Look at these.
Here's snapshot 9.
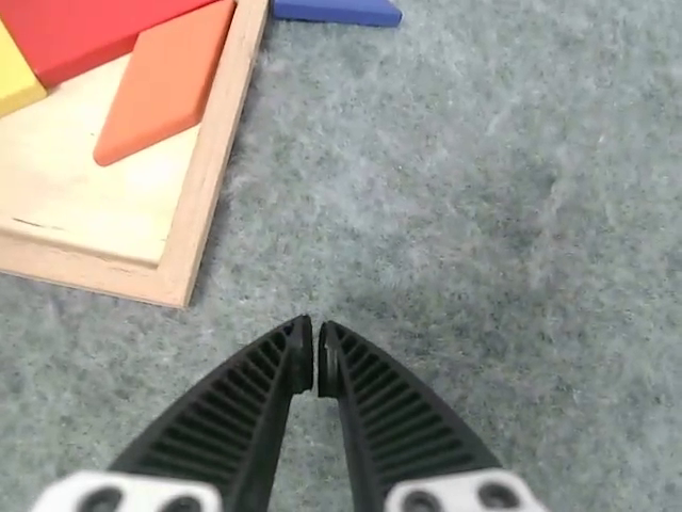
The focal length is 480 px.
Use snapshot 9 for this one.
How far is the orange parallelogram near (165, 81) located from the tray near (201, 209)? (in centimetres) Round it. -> 5 cm.
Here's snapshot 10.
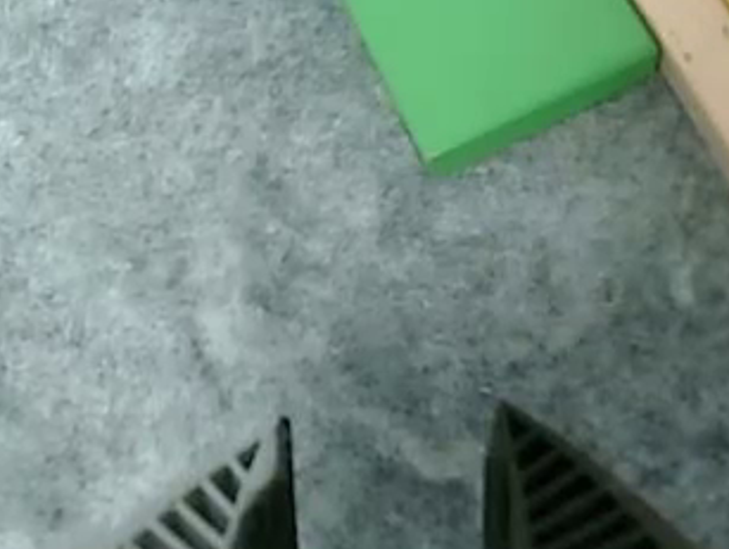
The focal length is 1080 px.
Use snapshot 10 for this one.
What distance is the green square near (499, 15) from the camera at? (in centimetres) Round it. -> 15 cm.
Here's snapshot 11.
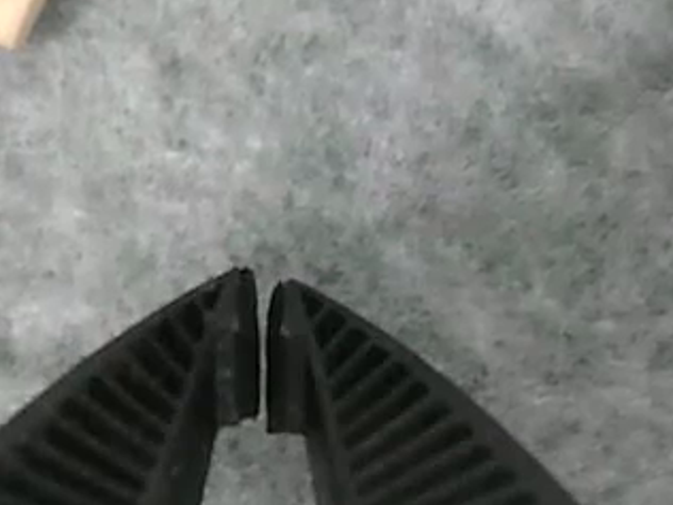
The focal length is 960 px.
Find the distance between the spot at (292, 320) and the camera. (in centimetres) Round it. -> 12 cm.
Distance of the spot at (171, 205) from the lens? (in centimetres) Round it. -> 13 cm.
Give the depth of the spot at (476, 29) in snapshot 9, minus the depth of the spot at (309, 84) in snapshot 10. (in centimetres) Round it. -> 3 cm.
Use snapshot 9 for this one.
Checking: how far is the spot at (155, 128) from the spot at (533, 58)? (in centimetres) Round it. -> 15 cm.
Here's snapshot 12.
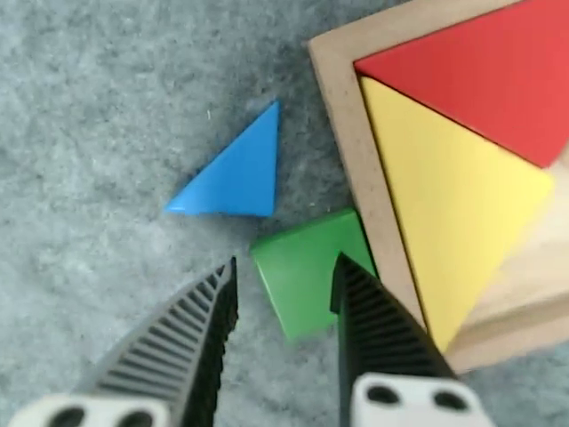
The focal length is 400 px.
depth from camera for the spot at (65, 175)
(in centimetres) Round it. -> 12 cm.
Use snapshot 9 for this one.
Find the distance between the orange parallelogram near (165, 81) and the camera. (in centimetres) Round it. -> 16 cm.
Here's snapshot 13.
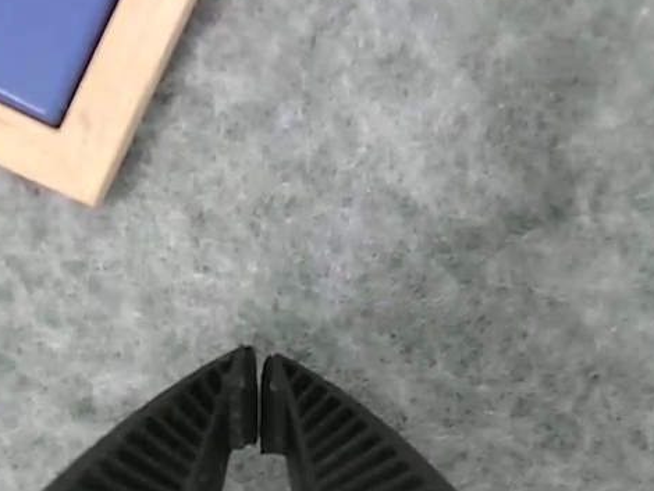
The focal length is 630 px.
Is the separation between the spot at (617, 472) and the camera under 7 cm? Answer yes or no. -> No.
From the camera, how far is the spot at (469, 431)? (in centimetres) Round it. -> 14 cm.
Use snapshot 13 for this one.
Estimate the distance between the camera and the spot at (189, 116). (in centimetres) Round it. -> 12 cm.
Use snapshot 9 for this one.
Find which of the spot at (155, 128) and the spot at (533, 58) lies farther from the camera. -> The spot at (533, 58).
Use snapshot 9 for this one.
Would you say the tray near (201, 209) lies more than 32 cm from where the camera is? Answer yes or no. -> No.
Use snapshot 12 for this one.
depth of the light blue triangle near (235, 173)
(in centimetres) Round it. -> 11 cm.
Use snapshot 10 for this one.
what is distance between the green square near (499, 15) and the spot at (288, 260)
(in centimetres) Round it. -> 5 cm.
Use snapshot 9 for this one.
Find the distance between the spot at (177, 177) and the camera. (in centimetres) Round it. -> 16 cm.
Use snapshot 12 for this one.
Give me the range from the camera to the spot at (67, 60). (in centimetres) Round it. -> 11 cm.
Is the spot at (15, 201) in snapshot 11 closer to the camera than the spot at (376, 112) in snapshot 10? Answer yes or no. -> Yes.
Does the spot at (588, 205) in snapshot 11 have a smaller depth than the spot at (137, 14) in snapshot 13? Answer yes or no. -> No.
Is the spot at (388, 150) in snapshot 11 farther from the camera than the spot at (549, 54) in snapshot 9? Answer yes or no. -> No.
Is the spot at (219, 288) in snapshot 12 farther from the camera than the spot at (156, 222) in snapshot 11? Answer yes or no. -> No.
